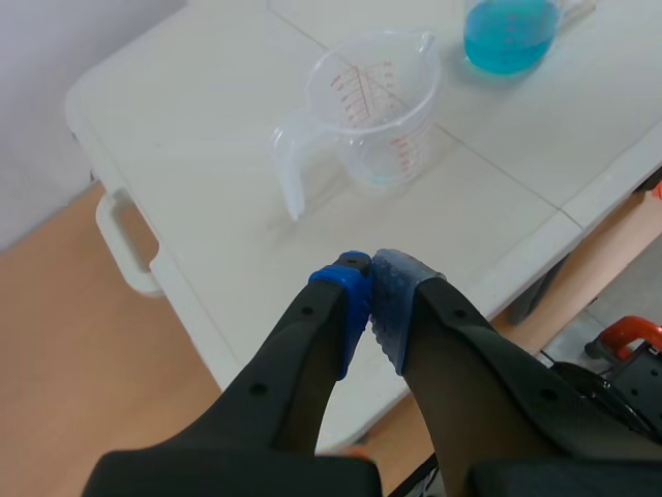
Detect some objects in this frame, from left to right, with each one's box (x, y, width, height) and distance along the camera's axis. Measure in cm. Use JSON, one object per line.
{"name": "clear plastic measuring cup", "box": [272, 32, 169, 188], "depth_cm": 33.5}
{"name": "beaker with blue liquid", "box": [464, 0, 99, 74], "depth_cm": 33.2}

